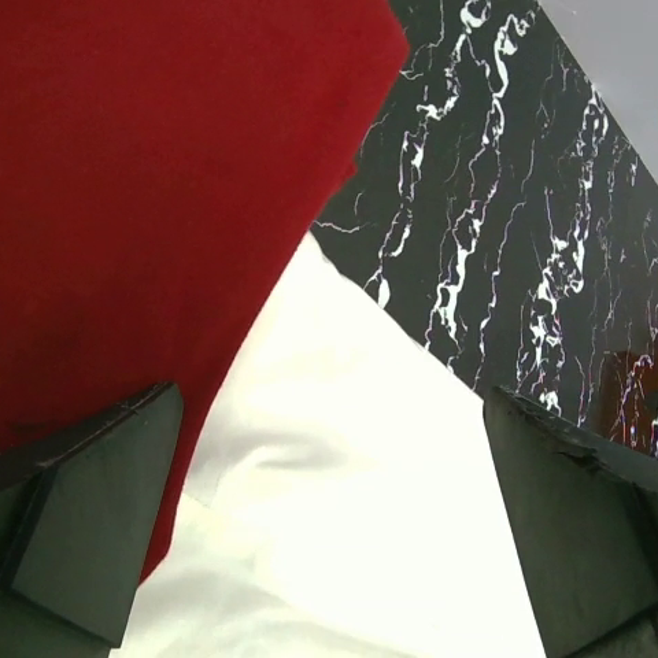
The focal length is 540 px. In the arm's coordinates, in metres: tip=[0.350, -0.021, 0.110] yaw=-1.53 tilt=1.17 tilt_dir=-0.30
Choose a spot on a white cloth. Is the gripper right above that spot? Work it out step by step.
White cloth: pixel (343, 528)
Going straight down, the gripper lands at: (188, 411)
Gap right in the picture ≈ 0.085 m
Gap up in the picture ≈ -0.056 m
Picture right, in the arm's axes = (cos(yaw), sin(yaw)) = (cos(-1.53), sin(-1.53)) = (0.041, -0.999)
Picture up, in the arm's axes = (-sin(yaw), cos(yaw)) = (0.999, 0.041)
Move = gap right × picture right + gap up × picture up = 0.085 × (0.041, -0.999) + (-0.056) × (0.999, 0.041) = (-0.052, -0.087) m
Target = tip + move = (0.350, -0.021) + (-0.052, -0.087) = (0.298, -0.108) m
Distance to move = √((-0.052)² + (-0.087)²) = 0.101 m
Lined up (within 0.02 m)? 0.101 ≥ 0.02, so no
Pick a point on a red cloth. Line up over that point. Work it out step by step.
Red cloth: pixel (121, 165)
Going straight down, the gripper lands at: (188, 411)
Gap right in the picture ≈ -0.059 m
Gap up in the picture ≈ 0.054 m
Picture right, in the arm's axes = (cos(yaw), sin(yaw)) = (cos(-1.53), sin(-1.53)) = (0.041, -0.999)
Picture up, in the arm's axes = (-sin(yaw), cos(yaw)) = (0.999, 0.041)
Move = gap right × picture right + gap up × picture up = -0.059 × (0.041, -0.999) + 0.054 × (0.999, 0.041) = (0.052, 0.061) m
Target = tip + move = (0.350, -0.021) + (0.052, 0.061) = (0.402, 0.040) m
Distance to move = √(0.052² + 0.061²) = 0.080 m
Lined up before moving (within 0.02 m)? 0.080 ≥ 0.02, so no
